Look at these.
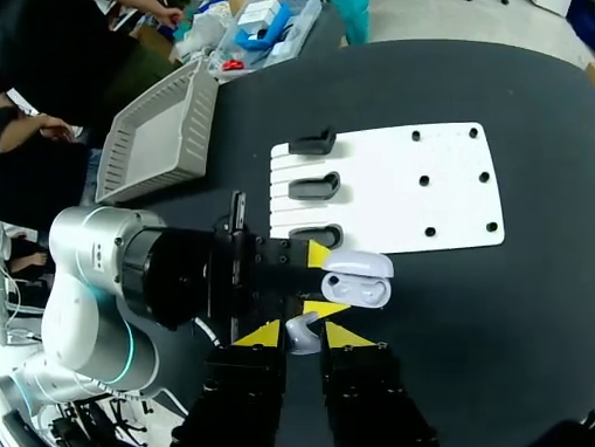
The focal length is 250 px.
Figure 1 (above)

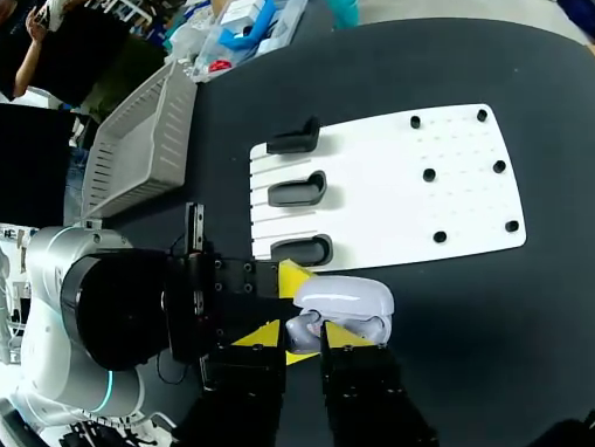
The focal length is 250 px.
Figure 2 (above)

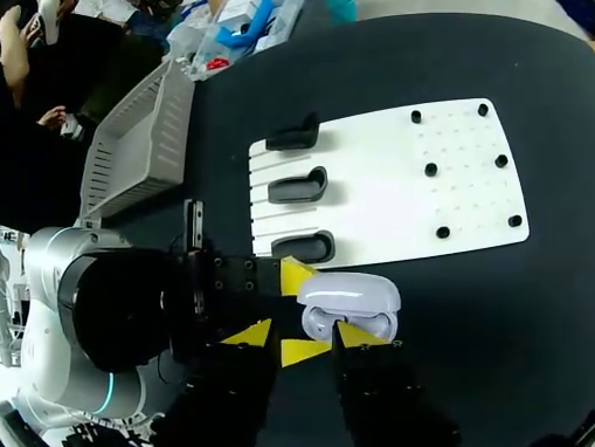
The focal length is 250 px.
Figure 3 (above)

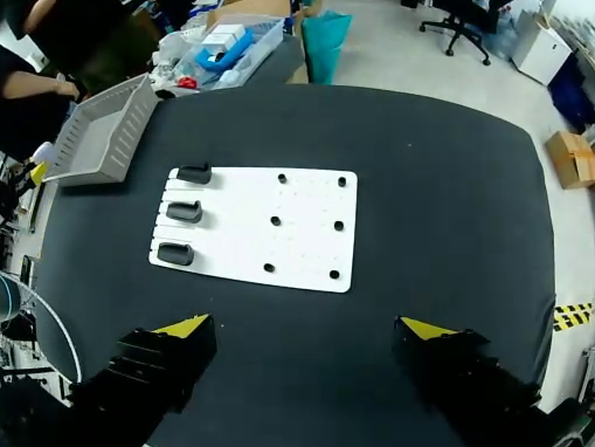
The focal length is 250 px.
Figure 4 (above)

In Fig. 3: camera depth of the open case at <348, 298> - 100 millimetres
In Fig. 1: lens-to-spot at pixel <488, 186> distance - 229 millimetres
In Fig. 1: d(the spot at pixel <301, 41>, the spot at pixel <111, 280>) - 661 millimetres
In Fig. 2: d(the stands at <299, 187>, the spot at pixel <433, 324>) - 190 millimetres
